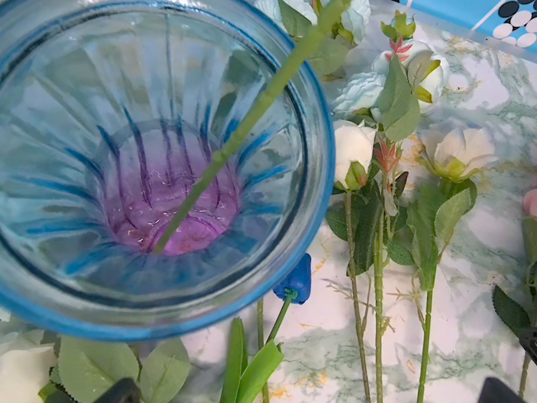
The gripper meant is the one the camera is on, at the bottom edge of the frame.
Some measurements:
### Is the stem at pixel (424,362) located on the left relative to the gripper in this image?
no

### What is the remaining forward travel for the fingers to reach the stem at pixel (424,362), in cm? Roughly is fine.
15 cm.

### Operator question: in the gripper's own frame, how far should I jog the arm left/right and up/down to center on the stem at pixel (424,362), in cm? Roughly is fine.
11 cm to the right, 17 cm down.

